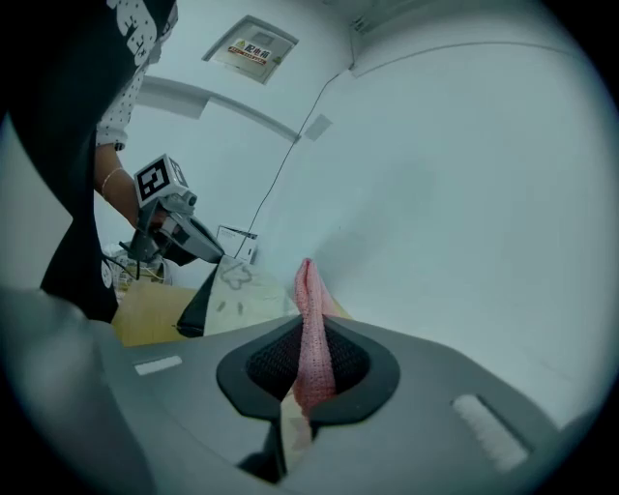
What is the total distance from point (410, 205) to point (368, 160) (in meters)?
0.294

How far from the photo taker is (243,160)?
33.02 inches

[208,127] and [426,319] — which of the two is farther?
[208,127]

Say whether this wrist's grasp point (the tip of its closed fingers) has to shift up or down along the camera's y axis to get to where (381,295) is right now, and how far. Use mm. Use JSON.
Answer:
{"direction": "down", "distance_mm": 103}

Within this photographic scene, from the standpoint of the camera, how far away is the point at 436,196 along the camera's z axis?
0.326 metres

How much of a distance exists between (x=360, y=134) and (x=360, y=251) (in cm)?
58.1

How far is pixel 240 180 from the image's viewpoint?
2.904ft

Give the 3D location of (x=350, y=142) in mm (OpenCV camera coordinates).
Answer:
(204, -522, 649)

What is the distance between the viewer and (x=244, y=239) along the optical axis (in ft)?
3.300

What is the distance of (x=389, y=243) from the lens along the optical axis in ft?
1.384

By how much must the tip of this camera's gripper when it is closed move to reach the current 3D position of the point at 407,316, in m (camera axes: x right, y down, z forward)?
(0.267, 0.142, 0.220)

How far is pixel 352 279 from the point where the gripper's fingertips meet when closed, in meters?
0.428

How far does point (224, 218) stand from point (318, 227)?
0.702 m

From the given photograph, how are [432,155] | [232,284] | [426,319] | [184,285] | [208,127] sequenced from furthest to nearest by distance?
[184,285]
[208,127]
[432,155]
[426,319]
[232,284]

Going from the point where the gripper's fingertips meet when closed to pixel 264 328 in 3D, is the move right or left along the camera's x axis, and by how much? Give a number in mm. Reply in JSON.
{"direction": "left", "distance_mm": 22}

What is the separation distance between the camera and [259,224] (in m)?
1.075

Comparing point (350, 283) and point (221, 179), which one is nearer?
point (350, 283)

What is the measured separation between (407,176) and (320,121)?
0.778 metres

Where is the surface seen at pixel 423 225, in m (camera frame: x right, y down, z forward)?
(0.314, -0.051, 0.348)

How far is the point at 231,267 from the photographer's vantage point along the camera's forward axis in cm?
19.8

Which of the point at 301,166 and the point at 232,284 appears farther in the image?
the point at 301,166

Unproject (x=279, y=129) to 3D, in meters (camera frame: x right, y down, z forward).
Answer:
(-0.216, -0.783, 0.830)

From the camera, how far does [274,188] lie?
100.6 centimetres

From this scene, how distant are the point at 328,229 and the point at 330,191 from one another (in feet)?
0.647

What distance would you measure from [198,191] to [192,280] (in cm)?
69.5

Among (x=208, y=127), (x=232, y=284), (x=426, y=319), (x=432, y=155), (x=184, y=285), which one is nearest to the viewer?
(x=232, y=284)

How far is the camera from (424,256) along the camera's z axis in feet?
1.090
